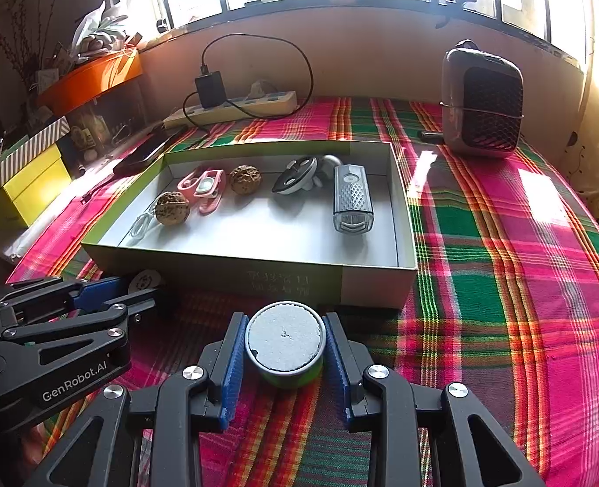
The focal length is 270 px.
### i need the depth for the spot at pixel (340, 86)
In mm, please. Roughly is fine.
470 mm

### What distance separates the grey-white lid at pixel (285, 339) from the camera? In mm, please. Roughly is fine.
106 mm

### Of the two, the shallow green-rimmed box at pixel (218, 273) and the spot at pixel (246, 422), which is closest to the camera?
the spot at pixel (246, 422)

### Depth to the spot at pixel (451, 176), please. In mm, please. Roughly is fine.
243 mm

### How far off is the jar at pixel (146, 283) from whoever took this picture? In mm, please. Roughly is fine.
152 mm

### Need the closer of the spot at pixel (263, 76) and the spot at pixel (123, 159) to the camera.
the spot at pixel (123, 159)

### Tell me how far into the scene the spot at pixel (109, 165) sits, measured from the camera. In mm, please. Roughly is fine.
382 mm

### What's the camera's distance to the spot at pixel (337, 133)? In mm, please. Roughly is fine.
332 mm

